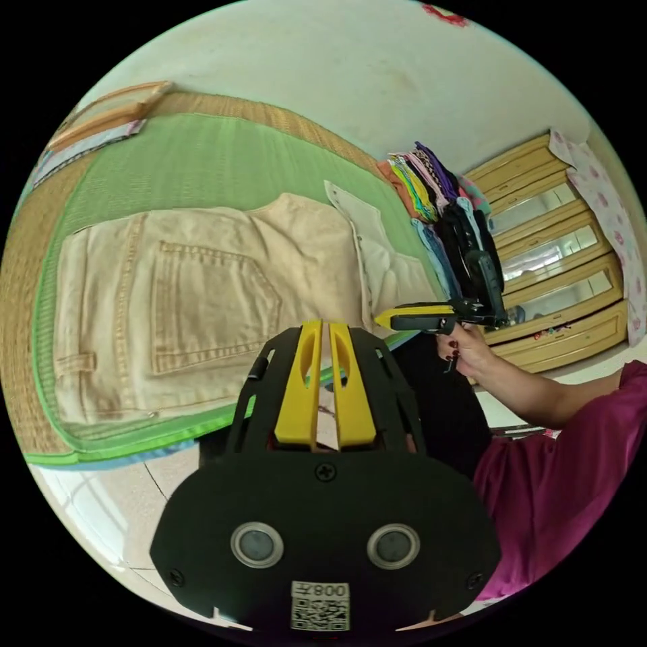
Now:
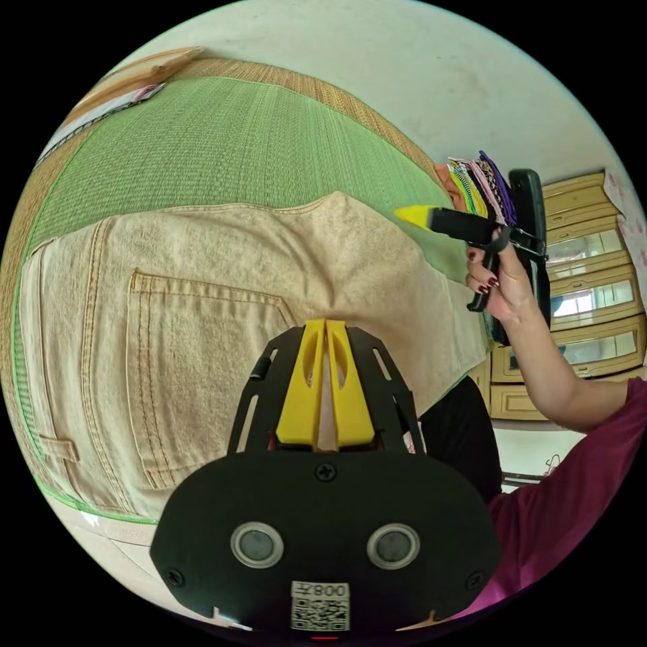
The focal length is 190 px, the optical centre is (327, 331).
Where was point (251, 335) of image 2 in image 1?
[234, 277]
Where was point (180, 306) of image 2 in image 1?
[191, 259]
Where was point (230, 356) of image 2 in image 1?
[221, 287]
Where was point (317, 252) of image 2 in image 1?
[273, 231]
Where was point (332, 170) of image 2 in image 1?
[282, 181]
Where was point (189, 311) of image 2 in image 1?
[196, 261]
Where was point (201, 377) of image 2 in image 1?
[203, 297]
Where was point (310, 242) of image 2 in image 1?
[268, 225]
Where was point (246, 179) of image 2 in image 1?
[222, 193]
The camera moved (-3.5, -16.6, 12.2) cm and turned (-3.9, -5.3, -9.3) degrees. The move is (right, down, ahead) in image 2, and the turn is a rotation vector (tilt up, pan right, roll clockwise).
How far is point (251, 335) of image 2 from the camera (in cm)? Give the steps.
Same point in image 1: (234, 277)
Lens distortion: too large to triangulate
Depth by eye ≈ 23.6 cm
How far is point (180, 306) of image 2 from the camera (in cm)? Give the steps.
Same point in image 1: (191, 259)
Lens distortion: too large to triangulate
Depth by eye ≈ 18.0 cm
